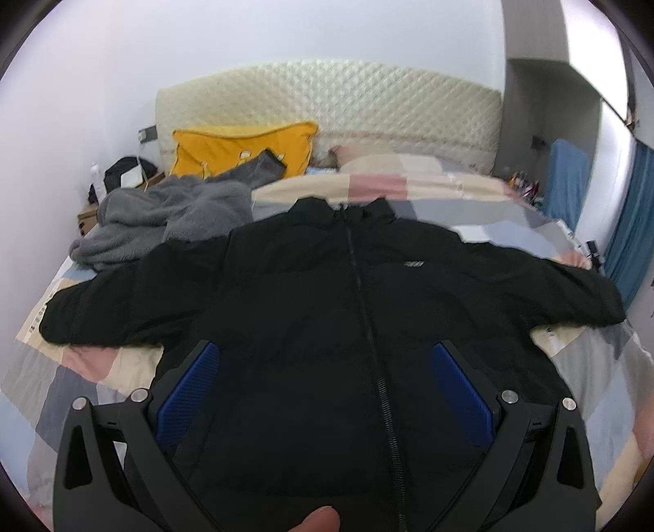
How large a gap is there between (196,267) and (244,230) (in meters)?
0.113

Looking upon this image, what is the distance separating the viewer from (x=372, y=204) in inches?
20.45

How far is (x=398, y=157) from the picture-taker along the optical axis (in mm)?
864

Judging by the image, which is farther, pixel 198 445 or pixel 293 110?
pixel 293 110

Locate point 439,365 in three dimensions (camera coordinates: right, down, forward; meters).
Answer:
(0.052, 0.043, 0.099)

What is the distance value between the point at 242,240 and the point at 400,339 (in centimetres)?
30.7

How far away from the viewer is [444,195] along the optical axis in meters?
0.693

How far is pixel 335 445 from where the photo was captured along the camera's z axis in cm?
16.9

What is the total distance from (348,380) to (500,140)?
1416 millimetres

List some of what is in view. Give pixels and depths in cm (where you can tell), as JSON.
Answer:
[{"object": "black zip-up jacket", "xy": [327, 295], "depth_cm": 35.0}, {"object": "quilted headboard", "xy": [327, 102], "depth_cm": 90.7}, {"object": "checked bedspread", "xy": [593, 360]}, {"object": "yellow pillow", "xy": [241, 147], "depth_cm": 88.7}, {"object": "grey fleece garment", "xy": [172, 217]}]

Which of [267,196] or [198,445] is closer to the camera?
[198,445]

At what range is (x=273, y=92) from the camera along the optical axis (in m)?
0.869

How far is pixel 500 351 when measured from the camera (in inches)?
10.34

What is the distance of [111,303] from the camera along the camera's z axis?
1.024 feet

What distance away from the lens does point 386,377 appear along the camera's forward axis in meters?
0.229

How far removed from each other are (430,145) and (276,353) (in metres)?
1.133

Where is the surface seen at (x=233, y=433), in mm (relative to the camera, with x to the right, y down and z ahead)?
(-83, 151, 184)

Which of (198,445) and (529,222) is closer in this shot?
(198,445)
